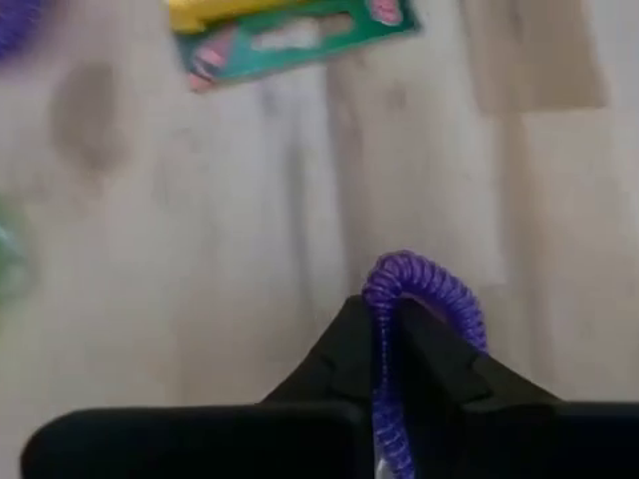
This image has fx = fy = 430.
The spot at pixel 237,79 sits 127mm from the camera.
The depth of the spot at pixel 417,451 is 78mm.
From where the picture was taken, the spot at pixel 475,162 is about 127mm away.
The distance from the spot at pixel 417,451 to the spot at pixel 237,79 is 108mm.
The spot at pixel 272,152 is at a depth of 124mm.
